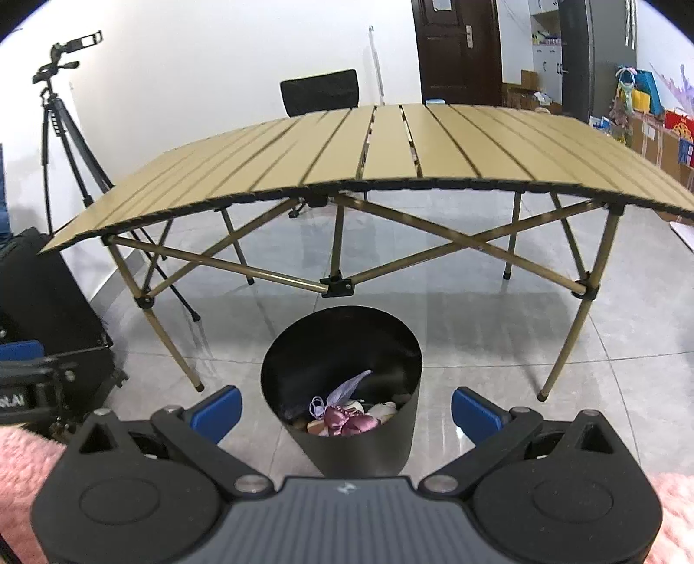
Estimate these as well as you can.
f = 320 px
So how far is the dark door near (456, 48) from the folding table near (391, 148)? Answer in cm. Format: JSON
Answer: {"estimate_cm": 406.6}
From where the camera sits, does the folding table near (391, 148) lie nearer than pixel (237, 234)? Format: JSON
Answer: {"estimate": true}
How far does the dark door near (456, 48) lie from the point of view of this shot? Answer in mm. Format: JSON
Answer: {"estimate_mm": 2772}
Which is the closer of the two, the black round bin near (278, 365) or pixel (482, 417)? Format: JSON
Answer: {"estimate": "pixel (482, 417)"}
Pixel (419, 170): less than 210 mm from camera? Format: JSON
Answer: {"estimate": false}
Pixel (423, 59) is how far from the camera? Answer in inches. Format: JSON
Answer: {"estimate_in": 116.6}
